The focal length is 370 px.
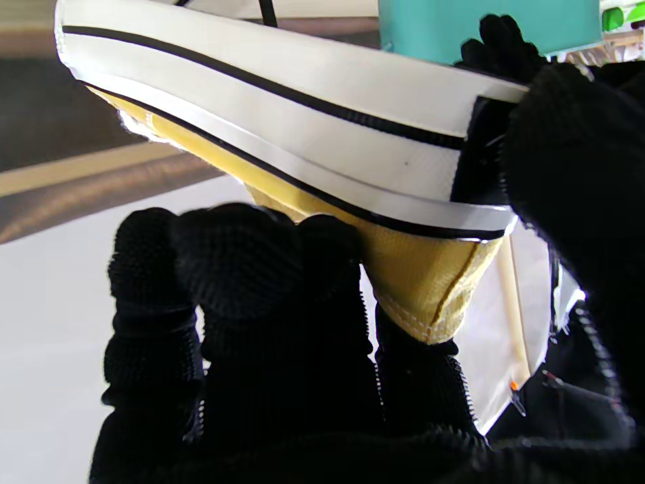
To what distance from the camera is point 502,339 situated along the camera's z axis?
3.902 ft

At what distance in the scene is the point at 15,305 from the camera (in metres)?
0.411

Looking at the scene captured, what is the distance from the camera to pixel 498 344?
1173 mm

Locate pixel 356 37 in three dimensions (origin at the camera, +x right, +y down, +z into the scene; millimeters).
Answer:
(60, -367, 658)

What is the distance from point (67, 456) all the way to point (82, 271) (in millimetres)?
233

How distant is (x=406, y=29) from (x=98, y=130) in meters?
0.395

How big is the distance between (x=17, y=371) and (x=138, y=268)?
1.538ft

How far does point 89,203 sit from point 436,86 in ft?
1.630

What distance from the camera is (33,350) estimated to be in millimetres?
424

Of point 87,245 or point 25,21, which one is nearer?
point 25,21

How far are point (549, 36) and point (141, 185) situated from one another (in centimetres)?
52.6

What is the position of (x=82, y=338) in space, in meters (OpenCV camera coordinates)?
(-0.309, 0.124, 0.461)

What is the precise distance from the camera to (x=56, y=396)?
0.441 m

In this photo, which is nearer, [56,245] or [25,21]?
[25,21]

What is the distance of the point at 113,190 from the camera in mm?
475

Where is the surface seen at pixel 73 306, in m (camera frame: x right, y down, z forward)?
(-0.316, 0.082, 0.455)

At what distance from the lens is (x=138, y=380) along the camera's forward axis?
0.096 meters

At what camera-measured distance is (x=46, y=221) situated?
43.2 centimetres

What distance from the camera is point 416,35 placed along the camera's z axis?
39.9 cm

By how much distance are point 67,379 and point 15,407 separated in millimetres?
55
